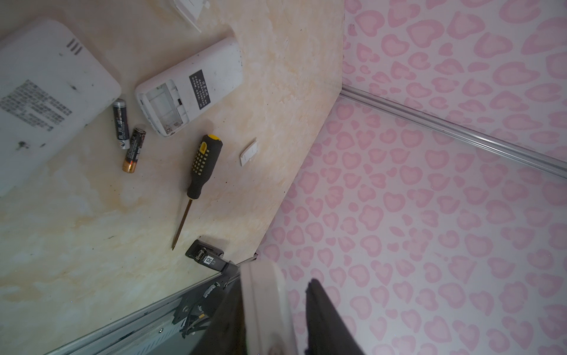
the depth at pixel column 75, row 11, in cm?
The estimated depth of pixel column 75, row 11 from the camera is 13.4 centimeters.
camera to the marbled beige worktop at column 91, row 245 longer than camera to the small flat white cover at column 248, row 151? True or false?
false
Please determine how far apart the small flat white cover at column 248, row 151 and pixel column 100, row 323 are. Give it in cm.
Straight-line distance, the small flat white cover at column 248, row 151 to pixel column 100, row 323: 32.2 centimeters.
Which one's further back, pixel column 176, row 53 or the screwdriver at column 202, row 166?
Looking at pixel column 176, row 53 and the screwdriver at column 202, row 166, the one further back is the screwdriver at column 202, row 166.
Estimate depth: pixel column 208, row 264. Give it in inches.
In this image, the depth of pixel column 208, row 264 is roughly 15.1 inches.
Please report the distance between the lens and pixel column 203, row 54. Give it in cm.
The camera is separated from pixel column 203, row 54 by 21.1 centimeters.
